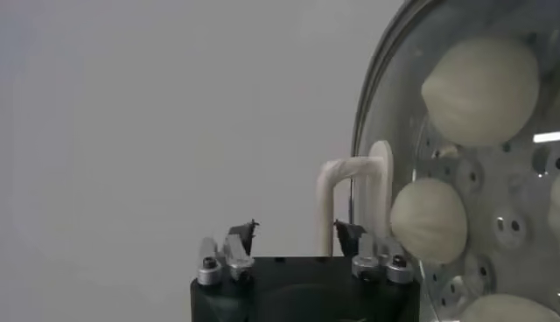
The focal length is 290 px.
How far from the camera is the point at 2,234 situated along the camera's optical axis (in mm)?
407

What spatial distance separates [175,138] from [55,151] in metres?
0.172

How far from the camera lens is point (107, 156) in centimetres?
43.3

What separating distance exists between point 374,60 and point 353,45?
0.946 feet

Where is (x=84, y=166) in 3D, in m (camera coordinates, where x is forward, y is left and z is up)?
(0.427, 0.295, -0.007)

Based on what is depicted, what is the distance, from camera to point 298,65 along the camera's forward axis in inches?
19.19

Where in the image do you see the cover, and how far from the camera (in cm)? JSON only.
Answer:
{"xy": [385, 97], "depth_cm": 26.4}

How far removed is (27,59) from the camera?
1.392ft

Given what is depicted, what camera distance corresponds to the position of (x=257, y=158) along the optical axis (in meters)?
0.469

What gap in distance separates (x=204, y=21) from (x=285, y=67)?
0.509ft

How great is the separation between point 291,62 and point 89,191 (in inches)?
14.78

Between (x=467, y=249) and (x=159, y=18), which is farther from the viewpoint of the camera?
(x=159, y=18)

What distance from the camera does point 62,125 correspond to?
0.426 m

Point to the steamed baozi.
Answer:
(483, 88)

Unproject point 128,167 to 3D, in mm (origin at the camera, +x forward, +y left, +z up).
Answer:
(437, 234, -8)

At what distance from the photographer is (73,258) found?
0.417 metres

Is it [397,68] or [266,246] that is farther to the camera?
[266,246]

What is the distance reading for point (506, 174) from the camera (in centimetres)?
19.5
